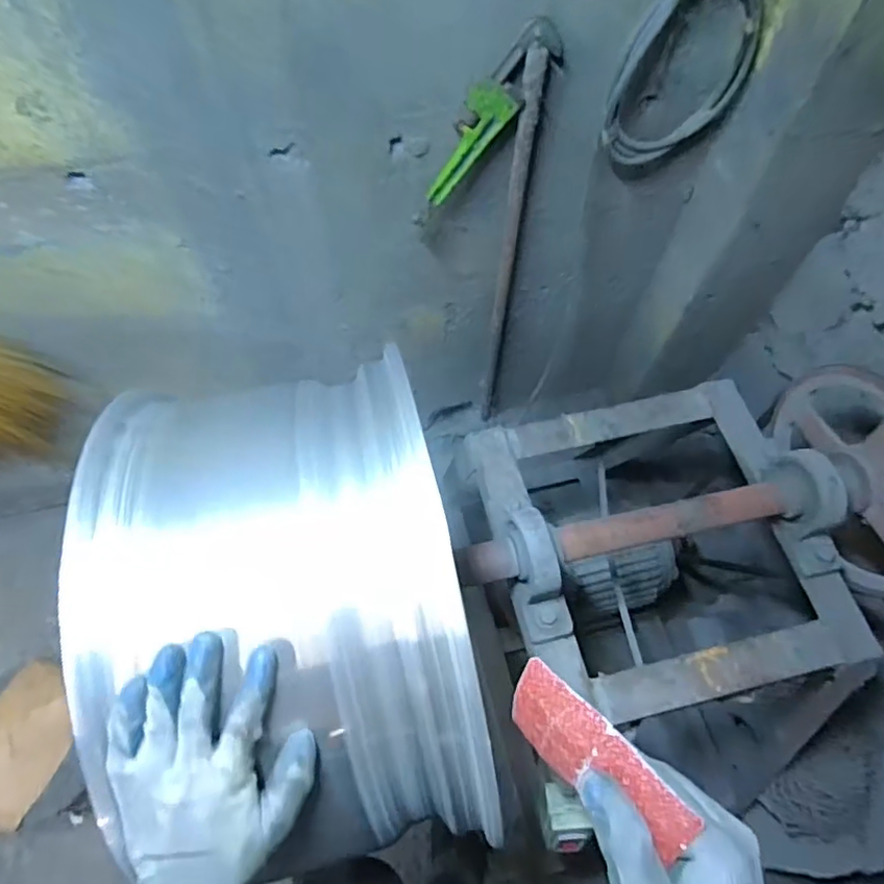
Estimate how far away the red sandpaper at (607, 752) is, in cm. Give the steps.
Opposite edges: (515, 687), (690, 844)
True span across the line of sight ≈ 12.9 cm
Span in pixels = sqrt((690 - 515)^2 + (844 - 687)^2) = 235 px
Focal length ≈ 600 px
Distance = focal length * true span / span in pixels = 600 * 12.9 / 235 = 32.9 cm
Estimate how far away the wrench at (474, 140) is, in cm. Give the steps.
Opposite edges: (516, 94), (427, 200)
True span across the line of sight ≈ 16.8 cm
Span in pixels = sqrt((516 - 427)^2 + (200 - 94)^2) = 138 px
Distance = focal length * true span / span in pixels = 600 * 16.8 / 138 = 73.0 cm
